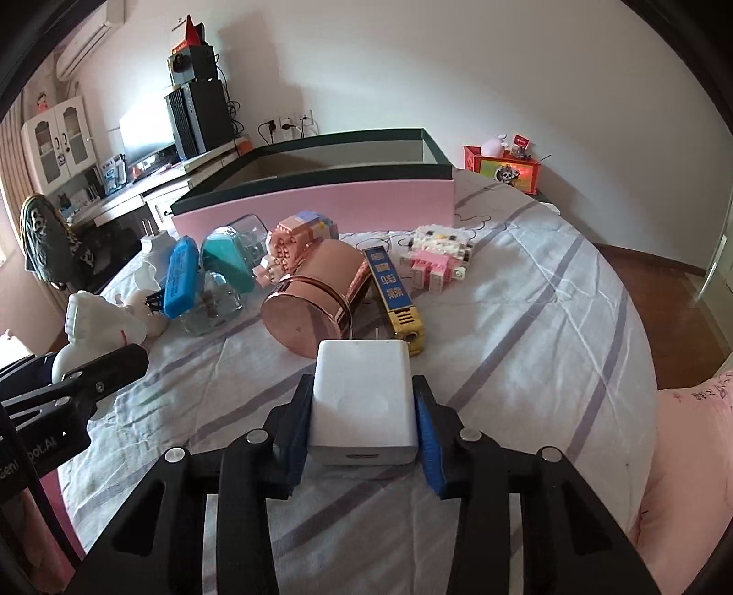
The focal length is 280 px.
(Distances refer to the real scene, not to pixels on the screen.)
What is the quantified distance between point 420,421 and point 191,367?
134 mm

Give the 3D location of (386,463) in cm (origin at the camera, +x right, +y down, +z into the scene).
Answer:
(1.0, 5.7, 9.6)

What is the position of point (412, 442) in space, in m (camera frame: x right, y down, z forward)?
(0.017, 0.042, 0.084)

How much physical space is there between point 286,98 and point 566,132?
4.562 ft

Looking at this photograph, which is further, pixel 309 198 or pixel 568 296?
pixel 309 198

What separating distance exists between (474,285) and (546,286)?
0.174ft

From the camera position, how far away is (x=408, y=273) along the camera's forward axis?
18.4cm

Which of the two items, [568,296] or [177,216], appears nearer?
[568,296]

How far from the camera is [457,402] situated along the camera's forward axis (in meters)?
0.114

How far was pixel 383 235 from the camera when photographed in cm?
22.6

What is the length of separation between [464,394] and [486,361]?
0.072 ft

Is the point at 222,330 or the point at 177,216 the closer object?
the point at 222,330

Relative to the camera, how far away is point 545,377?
114 mm

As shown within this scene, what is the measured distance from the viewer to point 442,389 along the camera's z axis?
12.0 cm

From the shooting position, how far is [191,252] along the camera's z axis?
0.175 m

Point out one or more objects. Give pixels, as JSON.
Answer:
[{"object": "pink box", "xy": [316, 205]}]

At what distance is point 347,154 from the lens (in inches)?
15.13

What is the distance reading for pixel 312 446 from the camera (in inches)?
3.36
